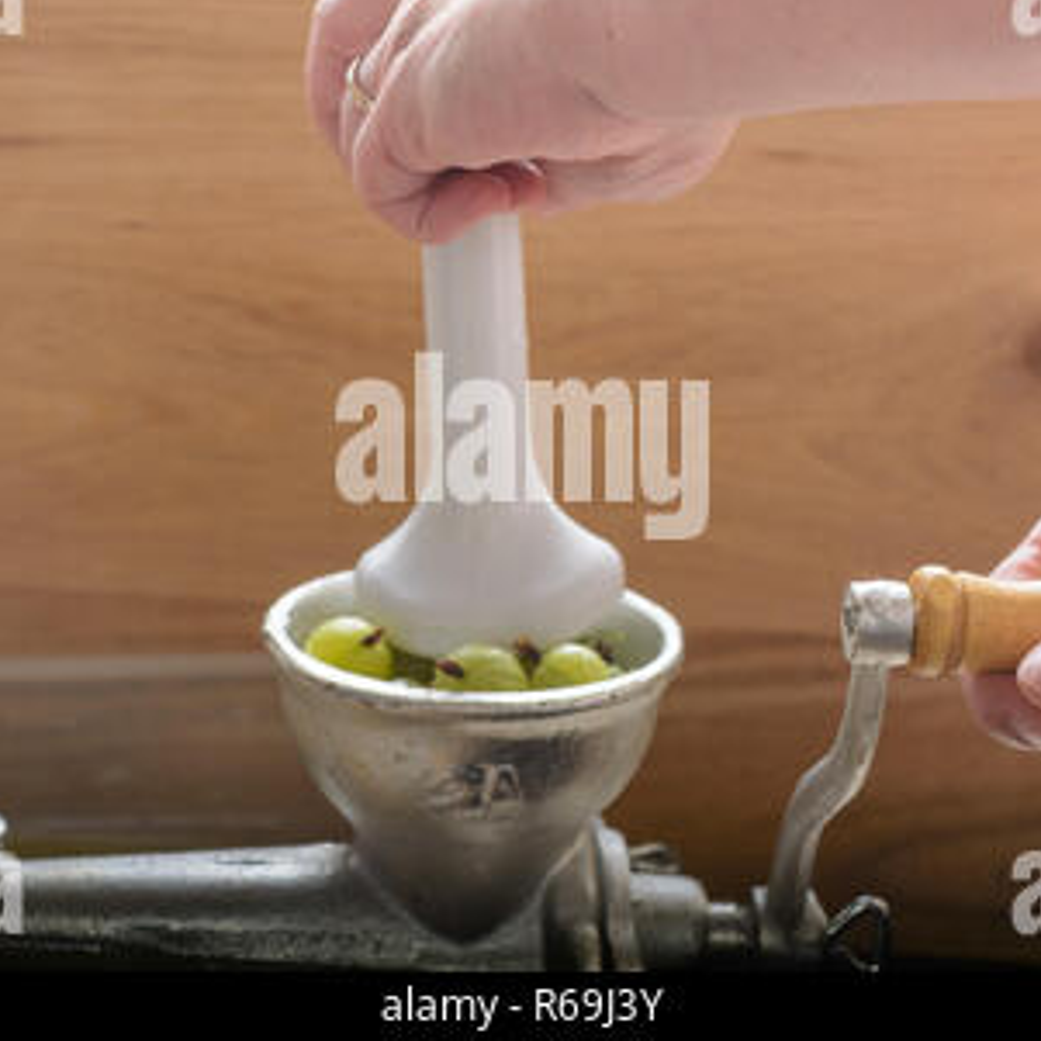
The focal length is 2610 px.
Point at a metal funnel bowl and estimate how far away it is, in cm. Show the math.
Pixel: (468, 762)
Edges: (302, 755), (638, 766)
Size in the image = √((638 − 302)² + (766 − 755)²) = 336 px
Physical size ≈ 9.1 cm
Depth = focal length × physical size / size in the image = 2610 × 9.1 / 336 = 70.7 cm
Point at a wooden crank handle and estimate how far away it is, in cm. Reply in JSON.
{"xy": [1018, 620], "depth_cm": 64.4}
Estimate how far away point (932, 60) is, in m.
0.608
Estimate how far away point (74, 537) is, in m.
0.912
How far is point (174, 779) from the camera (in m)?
0.938
